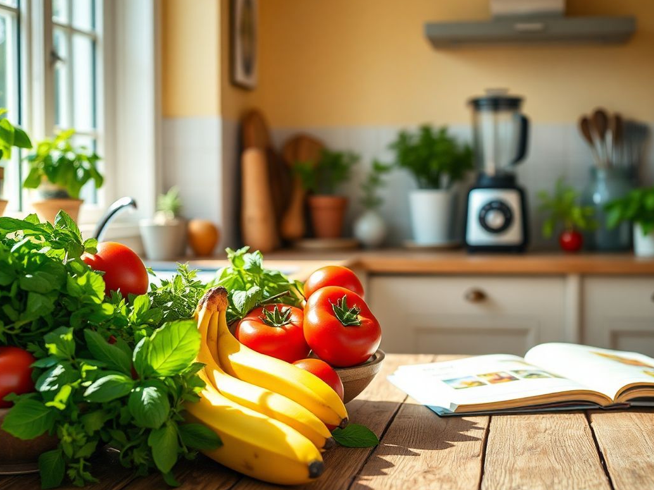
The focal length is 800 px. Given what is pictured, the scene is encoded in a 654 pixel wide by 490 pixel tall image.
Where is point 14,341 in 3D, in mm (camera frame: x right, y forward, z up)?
(-295, 760, -91)

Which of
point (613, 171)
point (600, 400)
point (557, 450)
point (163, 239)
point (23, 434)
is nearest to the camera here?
point (23, 434)

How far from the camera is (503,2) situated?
9.51ft

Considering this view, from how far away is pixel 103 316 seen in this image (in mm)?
765

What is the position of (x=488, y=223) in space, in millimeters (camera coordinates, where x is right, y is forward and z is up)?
(577, 2848, 77)

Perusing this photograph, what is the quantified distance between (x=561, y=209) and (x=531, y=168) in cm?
31

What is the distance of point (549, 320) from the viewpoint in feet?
8.55

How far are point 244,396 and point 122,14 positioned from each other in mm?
2224

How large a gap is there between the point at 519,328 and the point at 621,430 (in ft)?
5.61

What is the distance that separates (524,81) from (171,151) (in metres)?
1.42

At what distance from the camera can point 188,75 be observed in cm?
282

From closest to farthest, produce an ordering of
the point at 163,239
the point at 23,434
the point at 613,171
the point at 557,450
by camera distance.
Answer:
1. the point at 23,434
2. the point at 557,450
3. the point at 163,239
4. the point at 613,171

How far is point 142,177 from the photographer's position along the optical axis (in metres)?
2.75

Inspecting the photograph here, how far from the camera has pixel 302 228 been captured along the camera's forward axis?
314 cm

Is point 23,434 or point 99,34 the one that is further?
point 99,34

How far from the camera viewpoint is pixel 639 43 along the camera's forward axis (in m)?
3.11

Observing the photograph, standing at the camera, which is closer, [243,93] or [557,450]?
[557,450]

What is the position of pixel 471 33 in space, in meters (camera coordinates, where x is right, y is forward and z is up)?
(0.53, 2.93, 0.78)

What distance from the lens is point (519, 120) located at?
116 inches

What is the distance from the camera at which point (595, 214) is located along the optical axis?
3.06 metres

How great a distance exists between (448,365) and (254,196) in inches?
69.8

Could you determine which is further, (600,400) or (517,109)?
(517,109)

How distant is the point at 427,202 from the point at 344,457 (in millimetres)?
2327
